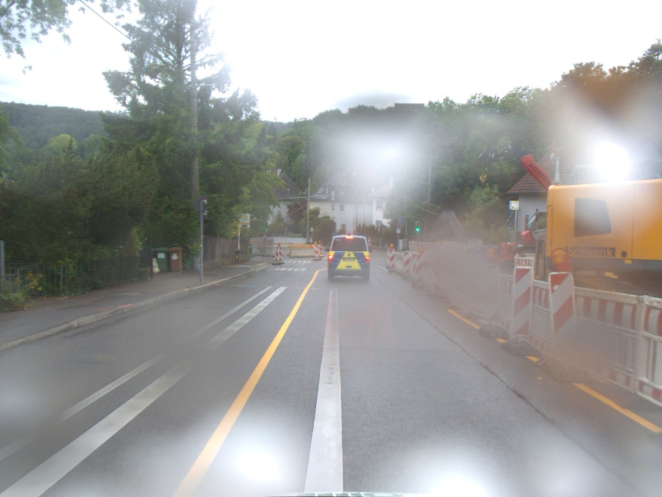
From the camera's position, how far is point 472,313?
15.8m

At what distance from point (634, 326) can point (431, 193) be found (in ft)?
239

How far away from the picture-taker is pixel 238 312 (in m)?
15.5

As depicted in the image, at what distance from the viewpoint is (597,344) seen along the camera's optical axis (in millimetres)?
8160

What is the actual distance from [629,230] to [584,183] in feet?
4.00

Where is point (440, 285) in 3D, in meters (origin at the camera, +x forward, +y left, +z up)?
(21.24, -3.47, -1.12)

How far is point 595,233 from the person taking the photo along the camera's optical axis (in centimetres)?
1182

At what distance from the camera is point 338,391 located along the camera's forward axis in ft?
23.7

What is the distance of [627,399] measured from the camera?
715 cm

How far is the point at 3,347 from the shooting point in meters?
9.17

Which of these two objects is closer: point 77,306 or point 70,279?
point 77,306

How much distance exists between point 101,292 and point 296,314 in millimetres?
6969

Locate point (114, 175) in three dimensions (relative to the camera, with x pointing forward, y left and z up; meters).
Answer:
(21.08, 6.87, 2.21)

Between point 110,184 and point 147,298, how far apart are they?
4.42m

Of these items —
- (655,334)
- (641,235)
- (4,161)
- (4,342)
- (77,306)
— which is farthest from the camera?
(4,161)

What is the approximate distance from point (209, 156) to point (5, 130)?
9.88m

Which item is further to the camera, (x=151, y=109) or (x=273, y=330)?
(x=151, y=109)

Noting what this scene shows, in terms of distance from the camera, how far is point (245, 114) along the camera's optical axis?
32121 millimetres

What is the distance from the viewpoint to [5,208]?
17.7 m

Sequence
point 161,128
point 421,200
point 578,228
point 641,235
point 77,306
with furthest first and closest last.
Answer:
point 421,200
point 161,128
point 77,306
point 578,228
point 641,235

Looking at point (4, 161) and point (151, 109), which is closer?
point (151, 109)

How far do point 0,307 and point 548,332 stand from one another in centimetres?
1095

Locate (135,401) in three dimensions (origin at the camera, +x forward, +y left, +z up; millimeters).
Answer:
(6573, 1941, -1436)
